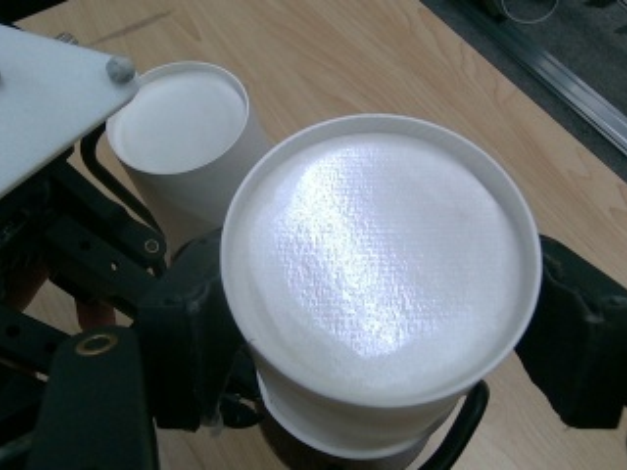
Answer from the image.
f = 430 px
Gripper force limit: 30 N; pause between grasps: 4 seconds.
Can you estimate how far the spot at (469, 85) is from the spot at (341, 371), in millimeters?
343 mm
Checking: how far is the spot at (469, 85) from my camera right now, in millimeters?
351 mm
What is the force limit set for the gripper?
The gripper force limit is 30 N.
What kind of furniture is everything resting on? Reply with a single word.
Table
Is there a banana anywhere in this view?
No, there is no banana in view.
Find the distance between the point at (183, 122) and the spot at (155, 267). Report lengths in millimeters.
56 mm
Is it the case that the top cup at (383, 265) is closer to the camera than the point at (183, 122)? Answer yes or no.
yes
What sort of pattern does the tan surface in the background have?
A wood grain pattern
